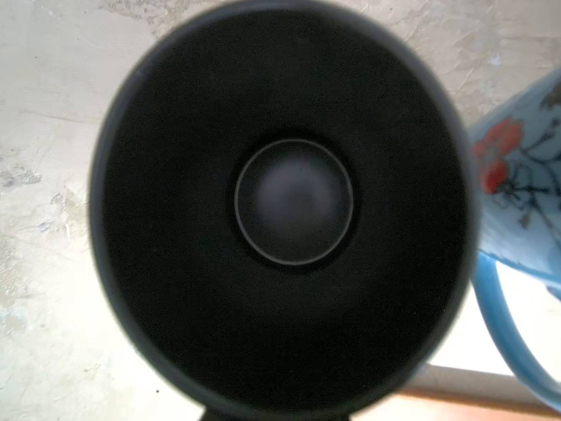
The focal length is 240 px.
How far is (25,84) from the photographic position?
0.181 metres

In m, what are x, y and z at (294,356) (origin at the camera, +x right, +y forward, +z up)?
(0.004, 0.073, -0.042)

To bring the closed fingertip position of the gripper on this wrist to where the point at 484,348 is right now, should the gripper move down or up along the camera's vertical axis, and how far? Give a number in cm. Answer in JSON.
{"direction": "down", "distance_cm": 3.8}

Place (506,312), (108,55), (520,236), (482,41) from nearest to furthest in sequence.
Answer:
(520,236) < (506,312) < (482,41) < (108,55)

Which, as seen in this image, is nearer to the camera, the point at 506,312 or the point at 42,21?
the point at 506,312

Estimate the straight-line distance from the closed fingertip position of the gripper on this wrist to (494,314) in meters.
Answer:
0.105

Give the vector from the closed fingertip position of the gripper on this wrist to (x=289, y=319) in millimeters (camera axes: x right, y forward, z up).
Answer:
(2, -4, 9)

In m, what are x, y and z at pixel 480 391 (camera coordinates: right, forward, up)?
(0.134, 0.158, -0.112)

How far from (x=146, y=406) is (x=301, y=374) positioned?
0.180m

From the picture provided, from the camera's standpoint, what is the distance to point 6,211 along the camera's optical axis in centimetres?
18.5

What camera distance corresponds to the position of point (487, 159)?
8.5cm

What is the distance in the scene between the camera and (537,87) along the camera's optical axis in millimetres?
74

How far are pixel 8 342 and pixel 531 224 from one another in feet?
1.056

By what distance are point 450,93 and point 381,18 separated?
0.219ft

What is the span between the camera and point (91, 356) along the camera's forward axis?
0.183 m

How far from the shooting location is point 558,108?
6.1 cm

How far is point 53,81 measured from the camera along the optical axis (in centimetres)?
17.9

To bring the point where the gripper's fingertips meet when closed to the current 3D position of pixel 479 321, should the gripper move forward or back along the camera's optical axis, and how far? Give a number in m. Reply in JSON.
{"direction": "forward", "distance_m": 0.061}

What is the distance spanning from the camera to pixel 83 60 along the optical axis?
17.6cm

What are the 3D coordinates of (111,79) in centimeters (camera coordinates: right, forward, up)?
(-12.5, 17.5, 9.1)

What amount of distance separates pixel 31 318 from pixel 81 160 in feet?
0.394

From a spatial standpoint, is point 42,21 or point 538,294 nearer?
point 538,294

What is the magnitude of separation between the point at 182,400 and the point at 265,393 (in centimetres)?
15.7

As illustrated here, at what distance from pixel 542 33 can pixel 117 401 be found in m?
0.381

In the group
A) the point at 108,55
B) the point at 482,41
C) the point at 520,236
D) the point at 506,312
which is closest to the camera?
the point at 520,236

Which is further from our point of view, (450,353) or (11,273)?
(11,273)

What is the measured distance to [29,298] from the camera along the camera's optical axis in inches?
7.32
